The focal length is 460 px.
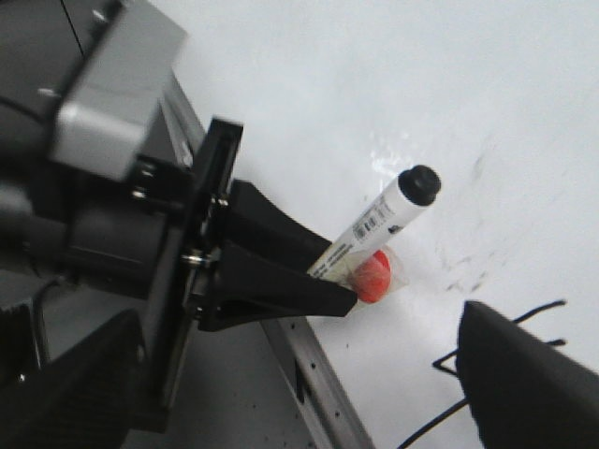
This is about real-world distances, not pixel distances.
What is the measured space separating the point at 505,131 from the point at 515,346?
0.191 meters

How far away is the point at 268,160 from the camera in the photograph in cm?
36.7

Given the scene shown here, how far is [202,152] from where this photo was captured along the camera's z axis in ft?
0.725

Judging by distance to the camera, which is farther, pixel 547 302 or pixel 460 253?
pixel 460 253

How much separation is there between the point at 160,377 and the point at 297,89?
0.827 ft

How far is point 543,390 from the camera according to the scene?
0.256 feet

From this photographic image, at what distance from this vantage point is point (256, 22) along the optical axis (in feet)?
1.332

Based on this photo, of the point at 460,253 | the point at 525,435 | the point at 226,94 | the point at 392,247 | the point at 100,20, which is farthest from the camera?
the point at 226,94

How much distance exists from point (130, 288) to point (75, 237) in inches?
1.17

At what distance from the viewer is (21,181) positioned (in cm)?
17.8

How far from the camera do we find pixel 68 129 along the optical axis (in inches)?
5.53

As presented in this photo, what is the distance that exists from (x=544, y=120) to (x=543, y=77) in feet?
0.078

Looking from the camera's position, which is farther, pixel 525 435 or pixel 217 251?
pixel 217 251

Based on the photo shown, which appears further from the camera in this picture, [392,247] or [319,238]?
[392,247]

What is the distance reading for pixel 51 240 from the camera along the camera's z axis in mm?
181

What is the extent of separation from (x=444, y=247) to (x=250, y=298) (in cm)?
12.4

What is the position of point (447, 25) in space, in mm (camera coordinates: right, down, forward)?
(89, -117, 285)

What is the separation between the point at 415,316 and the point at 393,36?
185 millimetres

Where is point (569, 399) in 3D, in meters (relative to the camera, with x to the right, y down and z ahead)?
(0.041, 0.029, 0.071)

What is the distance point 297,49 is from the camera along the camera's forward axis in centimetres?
36.8

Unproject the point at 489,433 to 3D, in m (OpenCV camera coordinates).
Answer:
(0.040, 0.047, 0.098)

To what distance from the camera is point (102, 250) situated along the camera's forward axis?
7.19 inches

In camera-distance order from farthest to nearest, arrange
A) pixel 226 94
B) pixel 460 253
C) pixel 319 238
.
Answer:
pixel 226 94, pixel 460 253, pixel 319 238
